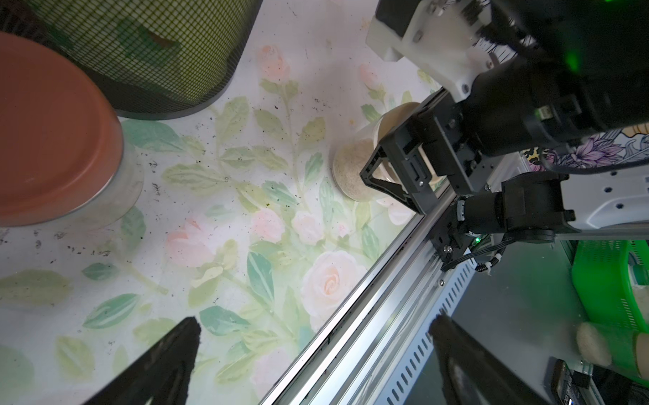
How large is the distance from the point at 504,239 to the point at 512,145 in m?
0.289

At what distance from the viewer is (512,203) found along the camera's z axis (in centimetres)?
34.9

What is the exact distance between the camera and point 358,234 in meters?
0.323

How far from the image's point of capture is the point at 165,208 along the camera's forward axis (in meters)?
0.221

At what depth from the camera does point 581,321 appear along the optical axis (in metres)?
0.605

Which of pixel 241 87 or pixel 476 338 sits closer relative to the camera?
pixel 241 87

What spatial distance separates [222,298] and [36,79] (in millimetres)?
194

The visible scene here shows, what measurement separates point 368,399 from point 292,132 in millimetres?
321

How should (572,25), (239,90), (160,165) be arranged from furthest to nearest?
(239,90) → (160,165) → (572,25)

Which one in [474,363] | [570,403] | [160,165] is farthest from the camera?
[570,403]

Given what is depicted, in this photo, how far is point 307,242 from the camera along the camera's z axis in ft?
0.936

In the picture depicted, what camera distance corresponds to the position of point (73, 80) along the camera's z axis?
116 millimetres

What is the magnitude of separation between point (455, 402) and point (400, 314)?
273 millimetres

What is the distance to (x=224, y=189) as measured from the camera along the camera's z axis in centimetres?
24.7

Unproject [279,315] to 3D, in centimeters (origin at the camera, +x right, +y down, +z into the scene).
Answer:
(-4.9, 11.4, 26.1)

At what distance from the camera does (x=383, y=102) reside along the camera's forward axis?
37.1cm

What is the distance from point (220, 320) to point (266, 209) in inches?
4.38

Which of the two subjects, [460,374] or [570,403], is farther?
[570,403]

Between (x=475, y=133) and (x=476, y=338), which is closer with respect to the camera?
(x=475, y=133)

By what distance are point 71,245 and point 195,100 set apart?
0.150 metres

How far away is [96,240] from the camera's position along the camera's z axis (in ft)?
0.640

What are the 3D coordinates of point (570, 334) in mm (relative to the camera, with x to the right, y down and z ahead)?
(561, 283, 569)

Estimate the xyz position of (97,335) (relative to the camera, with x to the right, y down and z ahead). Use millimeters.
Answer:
(-181, 99, 189)
